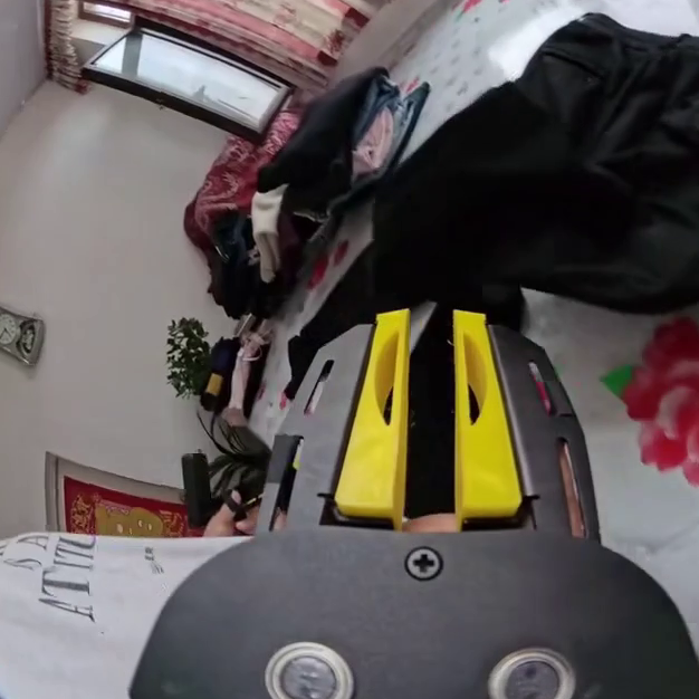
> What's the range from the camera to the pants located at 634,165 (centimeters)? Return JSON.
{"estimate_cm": 17.0}
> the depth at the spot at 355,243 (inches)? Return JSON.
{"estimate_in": 31.4}
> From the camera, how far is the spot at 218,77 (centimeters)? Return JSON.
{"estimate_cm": 163.8}
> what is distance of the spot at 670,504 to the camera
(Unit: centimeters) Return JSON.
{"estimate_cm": 12.7}
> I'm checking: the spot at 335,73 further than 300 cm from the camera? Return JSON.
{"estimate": false}
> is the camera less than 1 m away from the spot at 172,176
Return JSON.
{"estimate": false}
